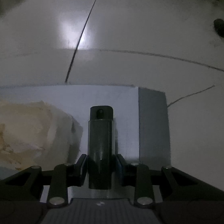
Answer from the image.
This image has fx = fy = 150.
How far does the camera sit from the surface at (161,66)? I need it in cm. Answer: 25.6
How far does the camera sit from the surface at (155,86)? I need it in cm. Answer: 23.8
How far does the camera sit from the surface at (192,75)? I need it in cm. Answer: 25.0
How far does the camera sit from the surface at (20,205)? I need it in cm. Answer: 4.4
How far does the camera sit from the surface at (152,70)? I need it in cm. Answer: 25.3
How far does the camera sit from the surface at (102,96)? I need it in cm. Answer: 22.0
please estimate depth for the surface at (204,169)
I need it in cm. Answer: 17.8
